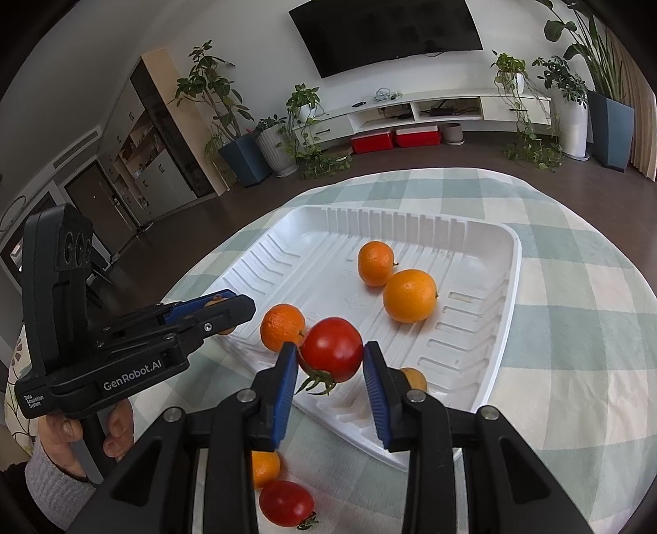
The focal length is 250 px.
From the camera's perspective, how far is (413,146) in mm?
1678

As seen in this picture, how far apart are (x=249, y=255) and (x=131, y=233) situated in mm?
5469

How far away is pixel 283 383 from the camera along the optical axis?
8.8 cm

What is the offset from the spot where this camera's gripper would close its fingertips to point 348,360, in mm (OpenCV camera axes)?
(7, -3, -20)

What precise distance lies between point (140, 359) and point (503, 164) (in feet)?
5.628

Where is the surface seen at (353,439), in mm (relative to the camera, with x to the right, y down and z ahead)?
(12, 79, 112)

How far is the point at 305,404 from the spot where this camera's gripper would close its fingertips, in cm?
3.7

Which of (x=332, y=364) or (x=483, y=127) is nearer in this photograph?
(x=332, y=364)

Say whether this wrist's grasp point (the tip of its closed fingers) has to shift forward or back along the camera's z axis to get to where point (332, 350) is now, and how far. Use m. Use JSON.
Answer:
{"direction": "back", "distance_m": 0.020}

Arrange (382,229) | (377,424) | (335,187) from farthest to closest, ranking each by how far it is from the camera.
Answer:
(335,187) > (382,229) > (377,424)

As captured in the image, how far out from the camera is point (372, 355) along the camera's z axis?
10.5cm

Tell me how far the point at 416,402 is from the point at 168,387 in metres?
0.265

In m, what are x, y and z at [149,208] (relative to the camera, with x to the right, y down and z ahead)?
(-3.370, -1.439, 3.669)

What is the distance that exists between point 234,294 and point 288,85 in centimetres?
236.6

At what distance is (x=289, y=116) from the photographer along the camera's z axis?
72.12 inches

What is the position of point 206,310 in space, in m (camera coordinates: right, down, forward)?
(-0.076, 0.015, 0.143)

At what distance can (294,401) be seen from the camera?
139 mm

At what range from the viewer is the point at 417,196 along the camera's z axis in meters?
0.300

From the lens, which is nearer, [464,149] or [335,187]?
[335,187]

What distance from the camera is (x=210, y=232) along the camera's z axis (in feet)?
6.567

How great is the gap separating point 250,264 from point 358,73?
2088 millimetres

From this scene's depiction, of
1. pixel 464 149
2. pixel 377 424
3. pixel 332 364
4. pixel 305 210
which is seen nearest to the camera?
pixel 377 424

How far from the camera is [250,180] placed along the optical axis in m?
2.347

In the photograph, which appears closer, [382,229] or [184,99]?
[382,229]

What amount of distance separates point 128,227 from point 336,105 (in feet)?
15.322

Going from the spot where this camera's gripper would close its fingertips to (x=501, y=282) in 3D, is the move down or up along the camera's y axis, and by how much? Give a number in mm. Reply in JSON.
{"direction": "up", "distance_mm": 39}

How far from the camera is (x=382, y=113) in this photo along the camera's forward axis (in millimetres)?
1694
